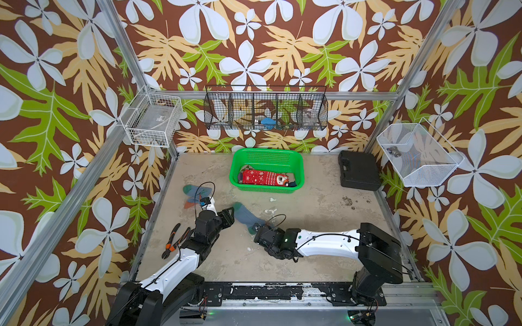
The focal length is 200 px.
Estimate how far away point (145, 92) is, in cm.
91.0
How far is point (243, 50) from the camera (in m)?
0.809
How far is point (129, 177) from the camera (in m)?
0.838
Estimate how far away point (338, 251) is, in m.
0.495
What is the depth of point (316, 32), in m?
0.764
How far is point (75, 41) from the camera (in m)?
0.596
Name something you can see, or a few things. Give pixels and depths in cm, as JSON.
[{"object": "brown argyle sock", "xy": [247, 166], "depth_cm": 111.4}, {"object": "cream purple striped sock", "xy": [292, 182], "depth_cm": 105.4}, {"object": "red christmas sock", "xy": [248, 176], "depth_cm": 106.0}, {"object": "white wire basket", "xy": [151, 120], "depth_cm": 86.2}, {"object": "black plastic tool case", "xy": [359, 170], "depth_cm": 109.8}, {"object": "green plastic basket", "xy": [277, 171], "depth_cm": 114.0}]
